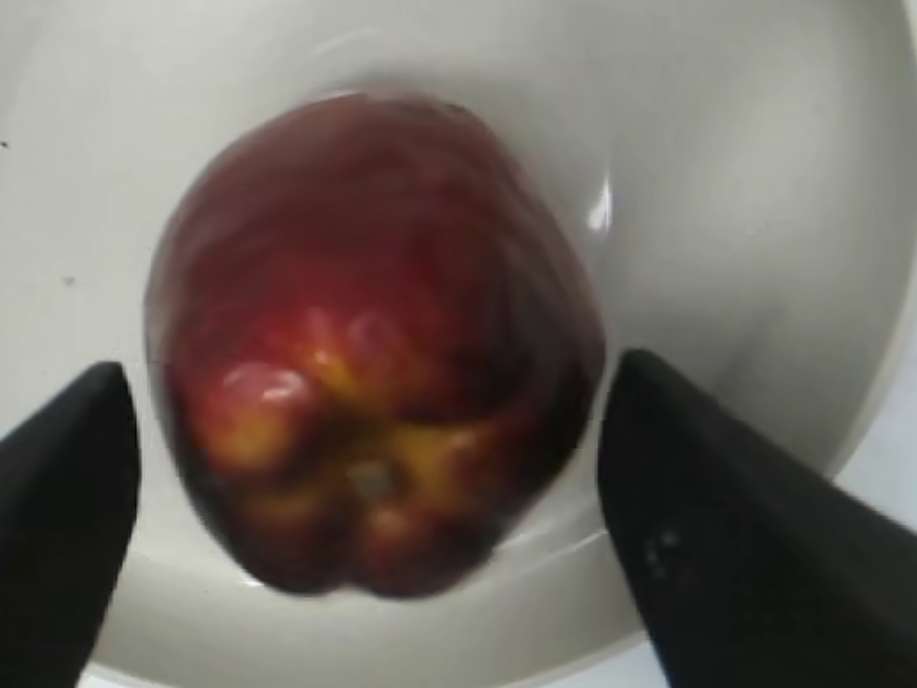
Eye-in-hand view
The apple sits 3.4 cm from the gripper's fingertips.
